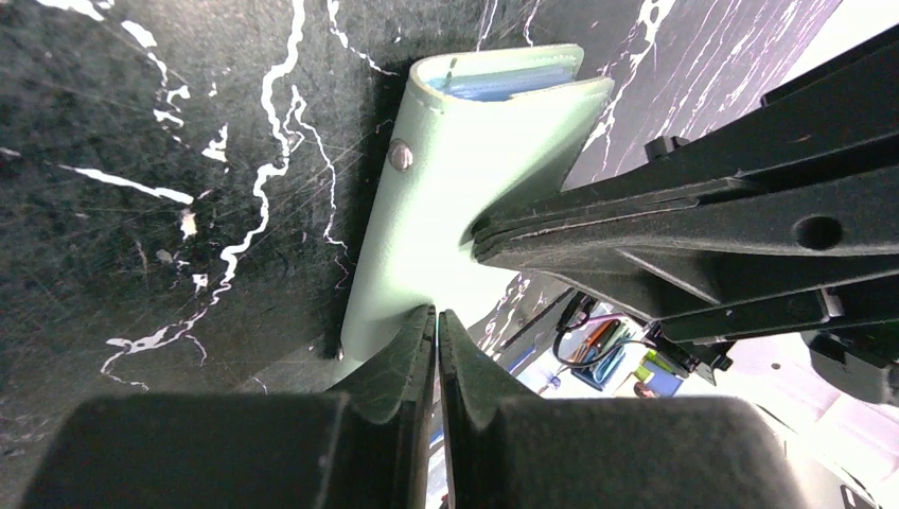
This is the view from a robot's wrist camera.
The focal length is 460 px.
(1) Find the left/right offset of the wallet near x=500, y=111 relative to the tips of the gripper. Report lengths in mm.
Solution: right by 15
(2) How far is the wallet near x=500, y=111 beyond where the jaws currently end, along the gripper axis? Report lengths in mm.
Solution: 6
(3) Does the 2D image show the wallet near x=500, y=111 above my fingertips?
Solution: yes
